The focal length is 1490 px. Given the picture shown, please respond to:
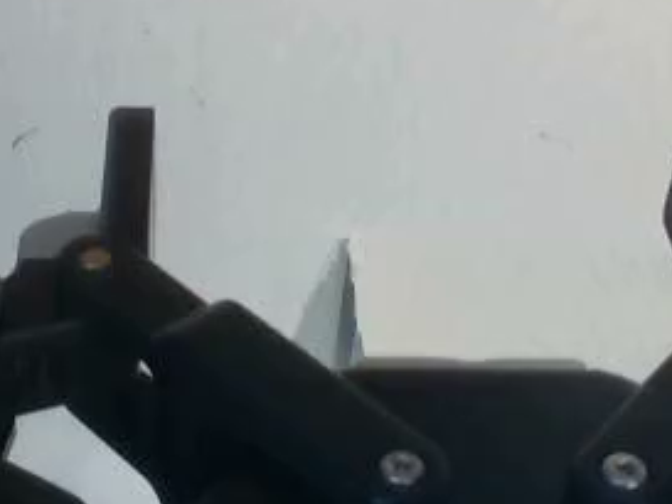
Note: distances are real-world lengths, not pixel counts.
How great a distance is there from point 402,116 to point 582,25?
8.3 cm

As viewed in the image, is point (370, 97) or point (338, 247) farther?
point (338, 247)

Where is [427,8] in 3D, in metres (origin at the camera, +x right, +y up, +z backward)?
(0.036, 0.098, -0.616)

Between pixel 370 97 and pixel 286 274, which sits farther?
pixel 286 274

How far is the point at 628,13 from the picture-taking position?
0.622 metres

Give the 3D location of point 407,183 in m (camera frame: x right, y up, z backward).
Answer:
(0.032, 0.031, -0.676)

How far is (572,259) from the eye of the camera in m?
0.709

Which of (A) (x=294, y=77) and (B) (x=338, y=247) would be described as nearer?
(A) (x=294, y=77)

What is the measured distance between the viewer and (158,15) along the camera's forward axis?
24.10 inches

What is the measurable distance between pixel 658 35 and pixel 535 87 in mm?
53

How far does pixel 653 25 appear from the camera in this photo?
62.6 centimetres

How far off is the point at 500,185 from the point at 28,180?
0.212 metres

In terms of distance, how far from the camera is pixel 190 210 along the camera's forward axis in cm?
68.1

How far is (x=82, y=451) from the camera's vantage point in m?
0.790

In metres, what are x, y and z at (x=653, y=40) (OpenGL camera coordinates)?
(0.129, 0.086, -0.631)

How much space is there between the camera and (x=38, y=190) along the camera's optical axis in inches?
26.42

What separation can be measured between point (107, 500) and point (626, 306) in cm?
30.0

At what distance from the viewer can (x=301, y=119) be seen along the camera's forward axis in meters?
0.650

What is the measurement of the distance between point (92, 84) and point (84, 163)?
43mm

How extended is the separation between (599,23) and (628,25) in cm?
1.2

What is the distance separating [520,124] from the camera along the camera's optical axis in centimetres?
65.6
